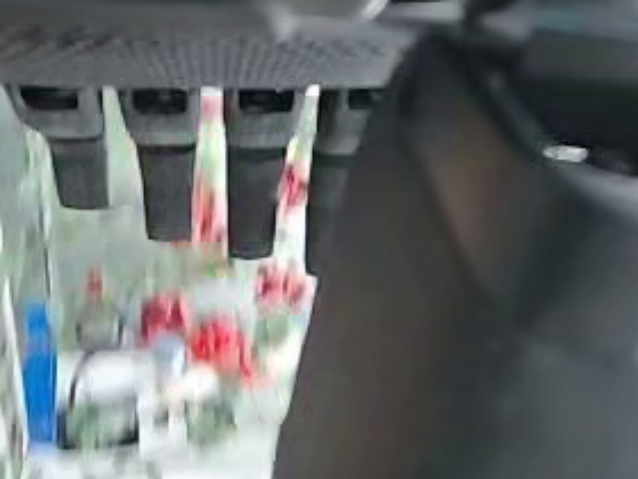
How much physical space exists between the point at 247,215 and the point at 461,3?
0.392 ft

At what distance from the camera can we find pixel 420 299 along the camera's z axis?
6.5 cm

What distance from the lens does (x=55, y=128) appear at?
130 mm

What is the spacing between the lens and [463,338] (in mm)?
63

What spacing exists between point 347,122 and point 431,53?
74 millimetres

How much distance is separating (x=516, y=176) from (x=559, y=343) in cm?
1.4

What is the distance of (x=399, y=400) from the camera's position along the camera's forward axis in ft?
0.224

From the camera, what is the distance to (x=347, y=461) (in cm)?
7.5

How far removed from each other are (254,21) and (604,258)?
1.30 inches

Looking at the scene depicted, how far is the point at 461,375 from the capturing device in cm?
6.4

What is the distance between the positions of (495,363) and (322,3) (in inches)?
1.30

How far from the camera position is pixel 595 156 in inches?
2.60

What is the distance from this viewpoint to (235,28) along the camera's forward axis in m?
0.058

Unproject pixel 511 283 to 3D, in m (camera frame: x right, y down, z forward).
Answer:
(0.015, 0.004, 0.060)

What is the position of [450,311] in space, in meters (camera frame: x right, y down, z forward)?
(0.011, 0.006, 0.063)

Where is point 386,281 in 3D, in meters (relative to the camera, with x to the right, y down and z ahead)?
(0.006, 0.004, 0.068)

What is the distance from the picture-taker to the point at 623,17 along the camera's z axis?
0.060 m
